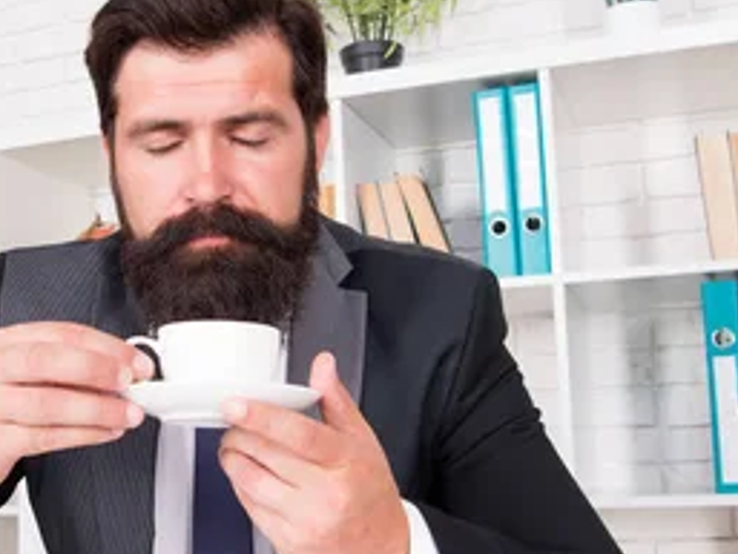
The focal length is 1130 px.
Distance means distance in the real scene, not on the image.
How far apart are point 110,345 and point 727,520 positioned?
6.20ft

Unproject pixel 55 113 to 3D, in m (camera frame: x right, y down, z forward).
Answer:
(-0.85, -0.45, 3.04)

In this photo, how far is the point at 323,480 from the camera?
2.55 ft

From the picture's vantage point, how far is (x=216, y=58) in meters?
1.45

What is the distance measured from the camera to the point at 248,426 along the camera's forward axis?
0.72 metres

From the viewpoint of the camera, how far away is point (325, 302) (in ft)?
4.61

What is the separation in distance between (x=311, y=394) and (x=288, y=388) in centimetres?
3

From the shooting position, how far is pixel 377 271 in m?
1.45

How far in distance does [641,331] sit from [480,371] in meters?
1.19

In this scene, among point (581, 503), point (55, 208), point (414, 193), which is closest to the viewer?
point (581, 503)

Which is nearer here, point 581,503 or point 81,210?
point 581,503

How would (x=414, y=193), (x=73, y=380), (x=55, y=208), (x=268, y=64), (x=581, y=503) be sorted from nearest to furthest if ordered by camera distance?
(x=73, y=380) → (x=581, y=503) → (x=268, y=64) → (x=414, y=193) → (x=55, y=208)

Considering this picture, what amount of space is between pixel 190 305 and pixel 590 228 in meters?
1.38

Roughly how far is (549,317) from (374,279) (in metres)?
1.13

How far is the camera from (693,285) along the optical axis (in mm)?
2273

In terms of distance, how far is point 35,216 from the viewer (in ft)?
8.87

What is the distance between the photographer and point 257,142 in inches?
56.0

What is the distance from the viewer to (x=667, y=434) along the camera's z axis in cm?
245

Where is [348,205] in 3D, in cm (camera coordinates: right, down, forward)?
(-4, -14, 233)

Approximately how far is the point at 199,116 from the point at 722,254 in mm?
1176

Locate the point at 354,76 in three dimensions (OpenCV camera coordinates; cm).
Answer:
(-3, -41, 236)

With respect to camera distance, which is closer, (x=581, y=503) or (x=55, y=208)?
(x=581, y=503)

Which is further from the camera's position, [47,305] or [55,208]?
[55,208]
